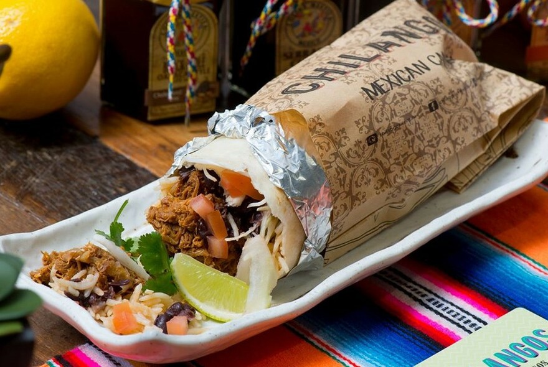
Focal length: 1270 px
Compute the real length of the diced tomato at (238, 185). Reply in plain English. At full length, the diced tomato at (238, 185) measures close to 26 millimeters.
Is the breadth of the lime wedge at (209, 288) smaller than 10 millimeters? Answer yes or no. No.
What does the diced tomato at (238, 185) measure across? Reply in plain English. Edge to edge, the diced tomato at (238, 185) spans 13 millimeters.
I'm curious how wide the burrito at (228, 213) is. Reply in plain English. A grasp on the burrito at (228, 213) requires a jaw opening of about 83 millimeters.
